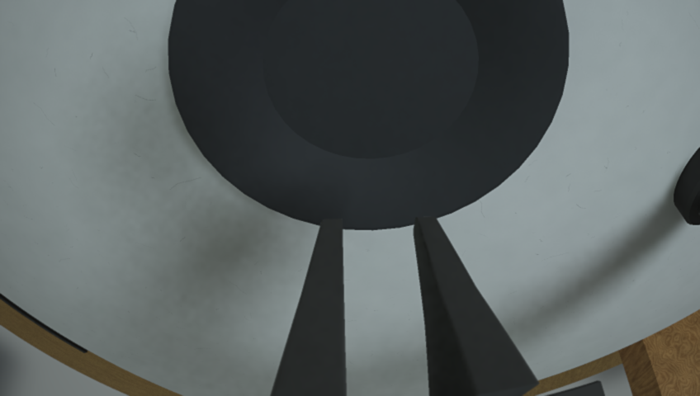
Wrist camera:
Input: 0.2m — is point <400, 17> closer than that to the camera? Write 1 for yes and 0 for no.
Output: 1
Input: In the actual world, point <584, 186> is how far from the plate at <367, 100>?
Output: 0.147m
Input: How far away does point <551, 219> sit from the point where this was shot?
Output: 0.206m
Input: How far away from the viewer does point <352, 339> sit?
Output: 0.321m
